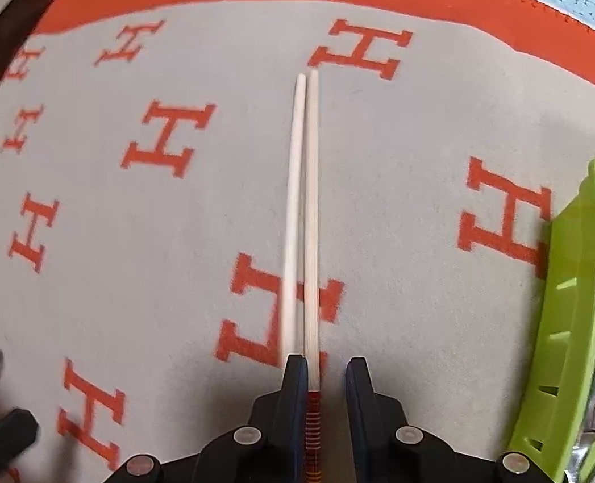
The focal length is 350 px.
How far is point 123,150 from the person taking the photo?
0.177 m

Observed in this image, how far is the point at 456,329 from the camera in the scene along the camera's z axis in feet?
0.403

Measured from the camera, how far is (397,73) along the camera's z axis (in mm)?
161

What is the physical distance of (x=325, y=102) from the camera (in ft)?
0.528

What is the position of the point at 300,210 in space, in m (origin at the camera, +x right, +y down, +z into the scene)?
(0.001, -0.013, 0.147)

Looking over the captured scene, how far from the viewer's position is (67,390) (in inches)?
5.62

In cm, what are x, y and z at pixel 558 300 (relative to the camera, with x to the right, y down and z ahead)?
(9.9, 1.9, 10.4)

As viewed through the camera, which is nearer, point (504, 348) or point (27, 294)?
point (504, 348)

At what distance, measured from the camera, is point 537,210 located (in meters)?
0.130

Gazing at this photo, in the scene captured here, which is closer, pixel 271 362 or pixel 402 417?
pixel 402 417

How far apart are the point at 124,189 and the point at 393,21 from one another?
0.590ft

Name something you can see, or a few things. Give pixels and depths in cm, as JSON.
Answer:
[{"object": "orange-and-grey H-patterned cloth", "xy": [173, 248], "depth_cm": 15.3}, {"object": "lime green tray", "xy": [587, 258], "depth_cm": 8.7}]

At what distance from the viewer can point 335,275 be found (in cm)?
13.7

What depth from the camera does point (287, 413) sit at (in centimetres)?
8.2

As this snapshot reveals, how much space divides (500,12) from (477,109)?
0.105 m

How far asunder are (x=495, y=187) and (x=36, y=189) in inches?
10.61

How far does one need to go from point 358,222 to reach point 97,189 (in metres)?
0.143

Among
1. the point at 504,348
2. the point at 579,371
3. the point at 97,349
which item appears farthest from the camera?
the point at 97,349
